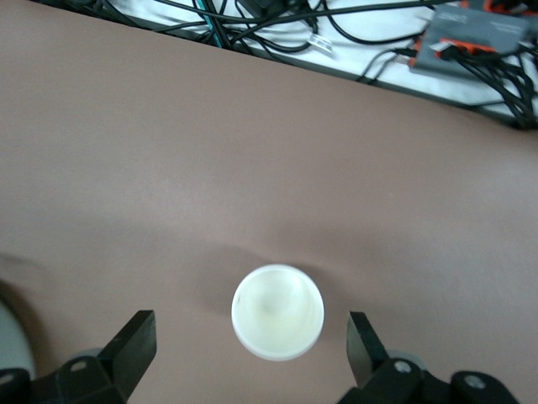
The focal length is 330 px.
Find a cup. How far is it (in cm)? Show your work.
Pixel: (277, 310)
Edges: (277, 264), (277, 360)
Size in pixels = 360 - 264 = 96 px
Real size: about 7.9 cm
Distance from the camera = focal length * real size / size in pixels = 330 * 7.9 / 96 = 27.2 cm
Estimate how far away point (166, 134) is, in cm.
36.8
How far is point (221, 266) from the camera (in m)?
0.359
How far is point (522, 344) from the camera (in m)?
0.348
